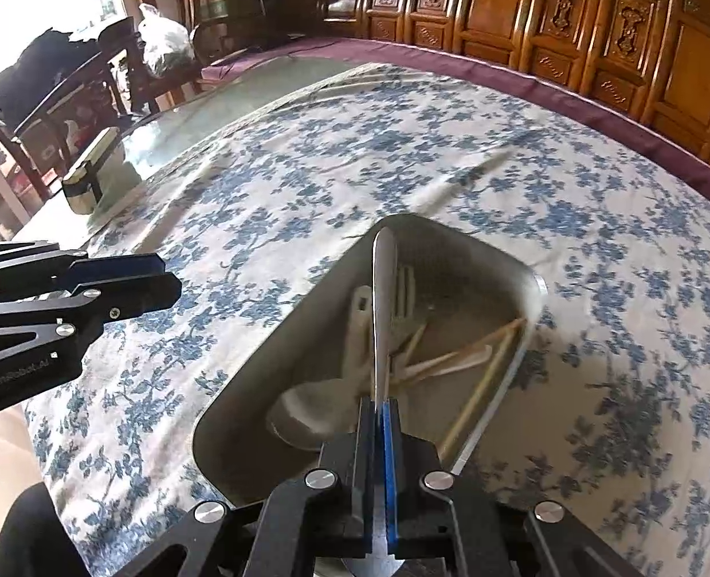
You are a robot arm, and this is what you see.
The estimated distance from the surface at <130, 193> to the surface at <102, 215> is five centimetres.
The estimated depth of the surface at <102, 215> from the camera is forty-one centimetres.
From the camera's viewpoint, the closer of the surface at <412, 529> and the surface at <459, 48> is the surface at <412, 529>.
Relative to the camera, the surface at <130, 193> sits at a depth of forty-two centimetres.
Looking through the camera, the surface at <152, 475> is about nineteen centimetres away.
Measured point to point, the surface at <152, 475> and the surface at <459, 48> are one hundred forty-three centimetres apart.
